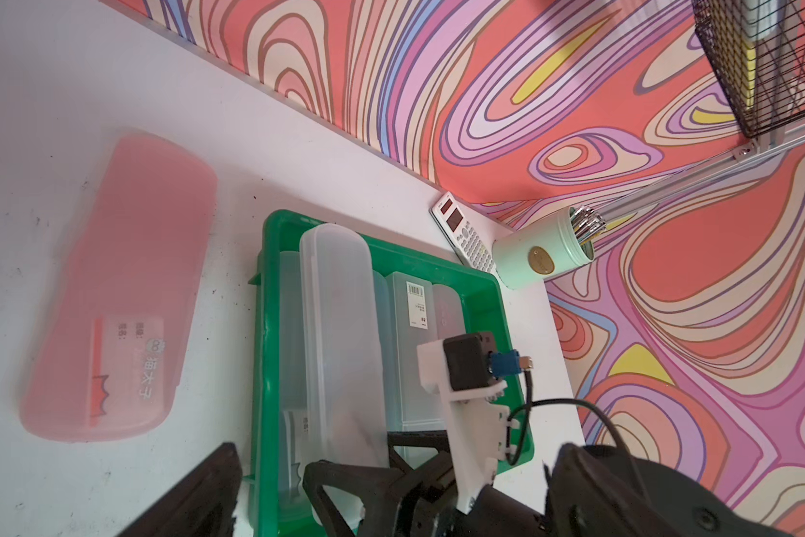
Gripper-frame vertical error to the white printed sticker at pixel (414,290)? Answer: down: 11.5 cm
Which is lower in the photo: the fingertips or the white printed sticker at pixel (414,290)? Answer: the fingertips
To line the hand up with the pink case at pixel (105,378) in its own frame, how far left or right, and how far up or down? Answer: left: 18.4 cm and down: 5.9 cm
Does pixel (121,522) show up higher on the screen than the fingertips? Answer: no
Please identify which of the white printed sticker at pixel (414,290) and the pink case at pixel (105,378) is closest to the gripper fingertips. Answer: pink case
